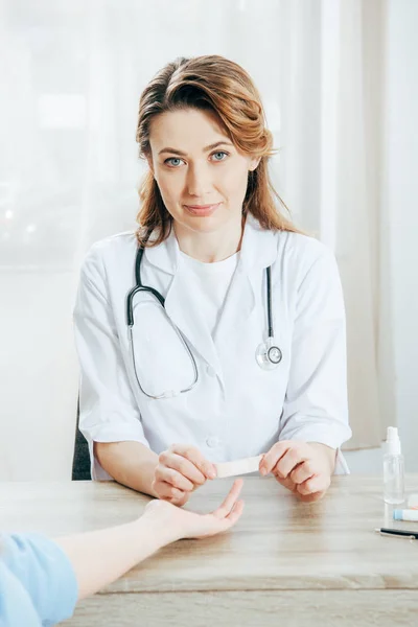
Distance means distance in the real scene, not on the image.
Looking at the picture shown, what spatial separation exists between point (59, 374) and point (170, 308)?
1118mm

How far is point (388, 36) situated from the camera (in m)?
2.86

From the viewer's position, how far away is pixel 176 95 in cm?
162

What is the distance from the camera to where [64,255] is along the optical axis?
8.95 feet

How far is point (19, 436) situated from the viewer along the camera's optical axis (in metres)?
2.73

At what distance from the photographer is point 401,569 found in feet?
3.44

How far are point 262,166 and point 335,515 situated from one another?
84 cm

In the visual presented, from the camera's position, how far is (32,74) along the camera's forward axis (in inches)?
106

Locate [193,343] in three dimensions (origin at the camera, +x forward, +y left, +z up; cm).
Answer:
(169, 3, -6)

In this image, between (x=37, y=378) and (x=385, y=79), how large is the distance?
155 centimetres

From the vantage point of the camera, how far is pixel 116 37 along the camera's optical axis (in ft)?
8.87

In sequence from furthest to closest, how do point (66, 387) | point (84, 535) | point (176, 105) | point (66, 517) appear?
point (66, 387) → point (176, 105) → point (66, 517) → point (84, 535)

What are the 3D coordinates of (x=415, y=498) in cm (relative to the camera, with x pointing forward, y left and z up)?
(135, -33, -30)

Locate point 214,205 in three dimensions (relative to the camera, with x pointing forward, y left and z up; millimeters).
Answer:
(1660, -11, 216)

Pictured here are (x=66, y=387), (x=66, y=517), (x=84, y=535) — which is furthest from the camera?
(x=66, y=387)

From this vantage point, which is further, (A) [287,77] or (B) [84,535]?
(A) [287,77]

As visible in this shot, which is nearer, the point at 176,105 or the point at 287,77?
the point at 176,105

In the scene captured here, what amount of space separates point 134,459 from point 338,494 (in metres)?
0.37

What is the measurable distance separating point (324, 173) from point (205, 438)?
1.44m

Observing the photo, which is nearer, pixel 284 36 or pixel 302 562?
pixel 302 562

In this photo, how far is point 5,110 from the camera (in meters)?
2.69

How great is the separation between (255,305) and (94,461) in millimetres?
453

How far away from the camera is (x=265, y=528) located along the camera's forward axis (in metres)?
1.21
